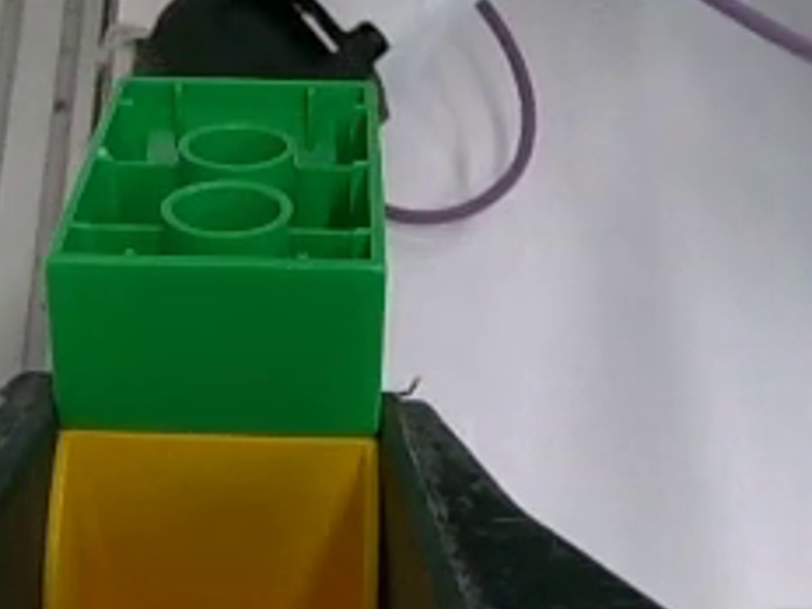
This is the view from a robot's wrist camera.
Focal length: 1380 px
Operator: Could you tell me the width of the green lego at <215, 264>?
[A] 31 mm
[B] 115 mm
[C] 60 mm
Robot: [A] 31 mm
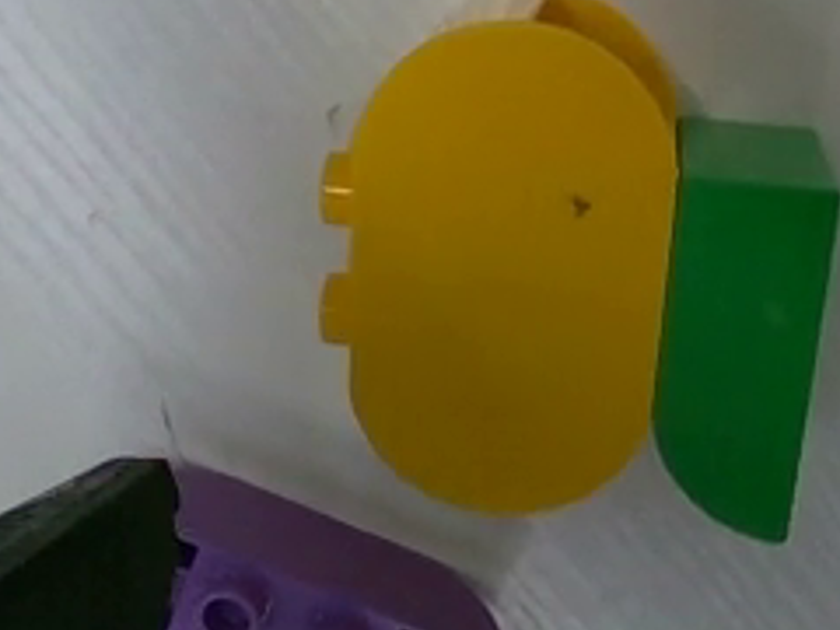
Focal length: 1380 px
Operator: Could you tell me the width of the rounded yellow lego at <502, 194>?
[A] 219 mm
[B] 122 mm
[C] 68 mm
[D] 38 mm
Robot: [D] 38 mm
